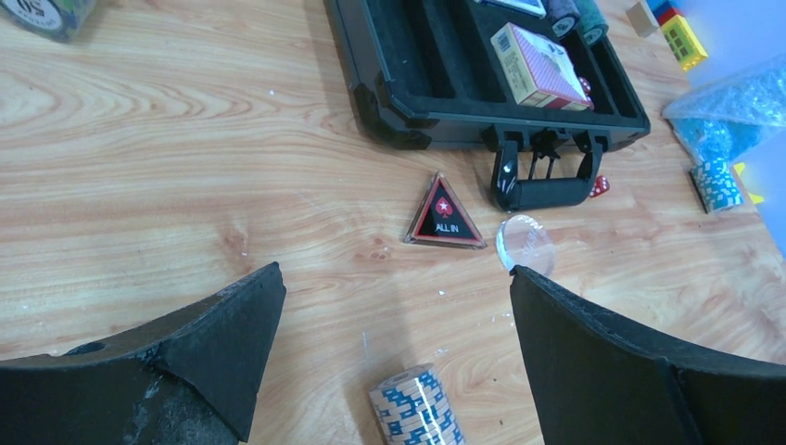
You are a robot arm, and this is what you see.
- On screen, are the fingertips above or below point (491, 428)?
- above
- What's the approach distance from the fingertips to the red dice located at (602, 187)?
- 20.7 centimetres
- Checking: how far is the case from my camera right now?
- 26.4 centimetres
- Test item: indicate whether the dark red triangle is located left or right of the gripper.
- right
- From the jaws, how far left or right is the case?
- 1.5 centimetres to the right
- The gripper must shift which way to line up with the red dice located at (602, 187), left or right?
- right
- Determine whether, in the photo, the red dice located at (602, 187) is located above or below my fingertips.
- above
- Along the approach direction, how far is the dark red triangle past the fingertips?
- 10.7 centimetres
